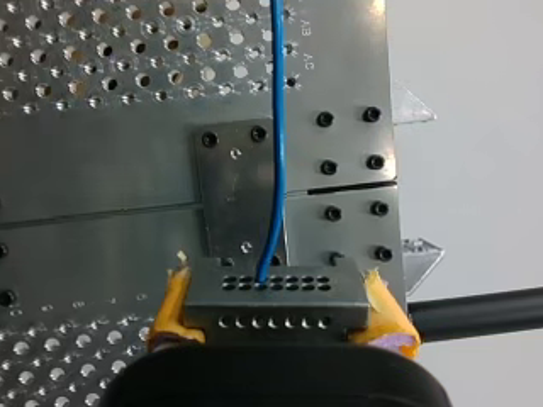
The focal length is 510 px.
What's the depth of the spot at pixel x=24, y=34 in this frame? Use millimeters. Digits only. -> 311
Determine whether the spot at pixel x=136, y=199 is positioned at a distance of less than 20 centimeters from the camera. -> No.
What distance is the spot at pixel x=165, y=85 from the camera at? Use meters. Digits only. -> 0.316
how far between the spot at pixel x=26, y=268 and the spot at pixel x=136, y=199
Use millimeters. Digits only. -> 83
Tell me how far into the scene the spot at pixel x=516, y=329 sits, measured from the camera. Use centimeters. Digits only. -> 37.0
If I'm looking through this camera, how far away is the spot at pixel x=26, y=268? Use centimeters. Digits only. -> 32.2
